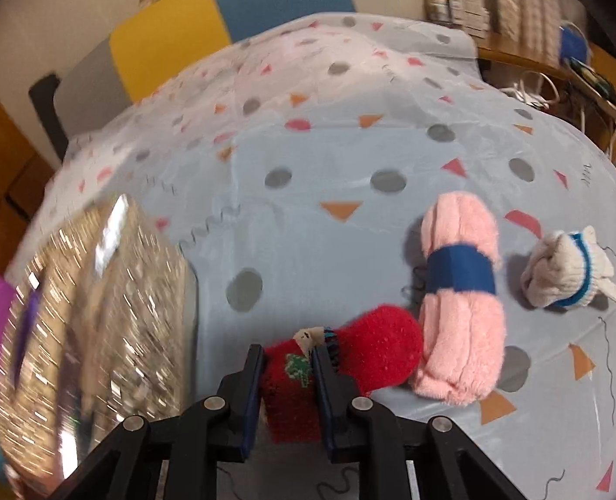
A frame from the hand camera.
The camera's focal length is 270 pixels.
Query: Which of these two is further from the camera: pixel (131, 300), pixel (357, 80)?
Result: pixel (357, 80)
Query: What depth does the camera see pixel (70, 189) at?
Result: 38.5 centimetres
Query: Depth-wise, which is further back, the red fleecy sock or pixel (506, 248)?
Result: pixel (506, 248)
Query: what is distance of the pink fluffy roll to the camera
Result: 11.6 centimetres
